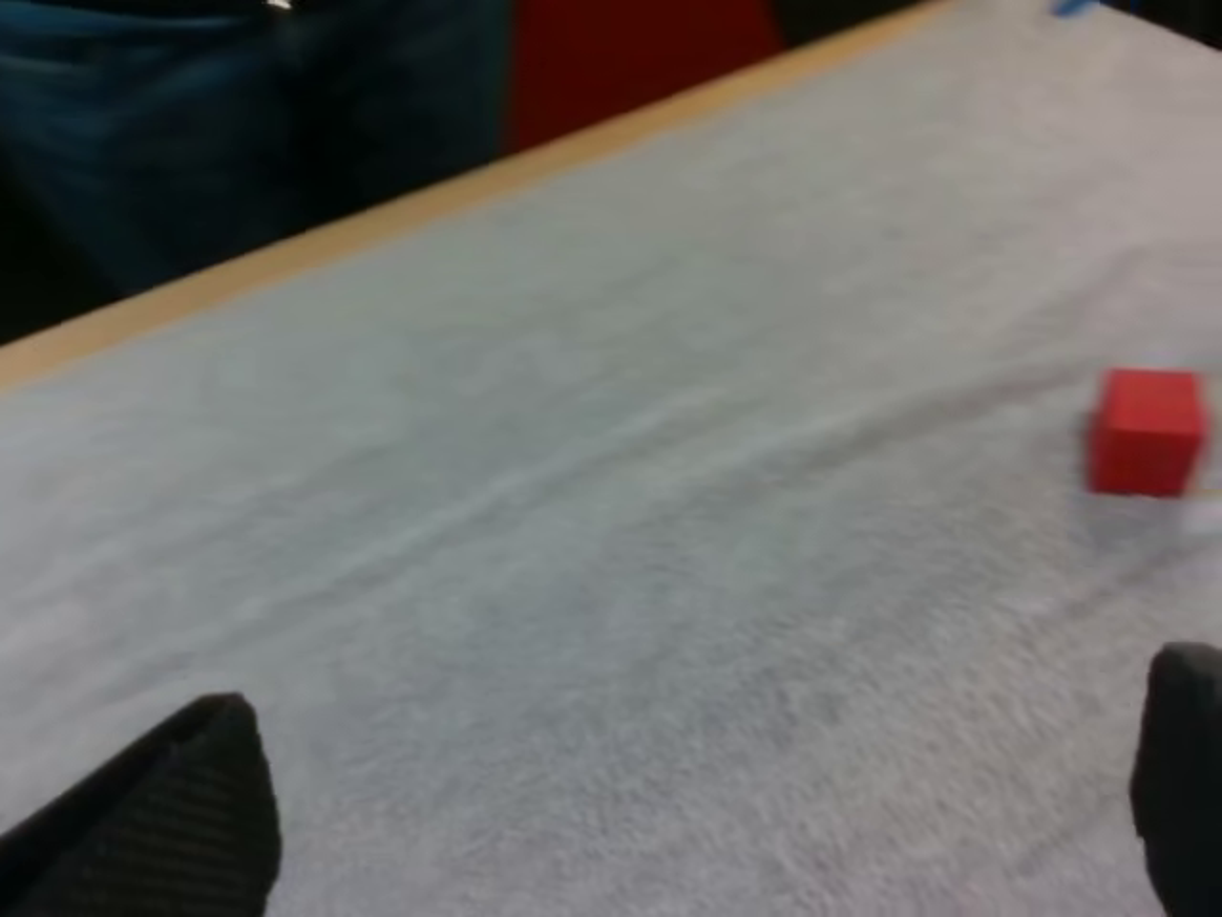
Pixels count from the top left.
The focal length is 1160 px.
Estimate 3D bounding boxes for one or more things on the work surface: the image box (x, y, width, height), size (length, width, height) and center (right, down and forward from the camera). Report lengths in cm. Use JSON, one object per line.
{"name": "red cube", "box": [1088, 369, 121, 128], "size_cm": [4.1, 3.8, 3.5], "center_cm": [22.1, -0.9, 48.4]}

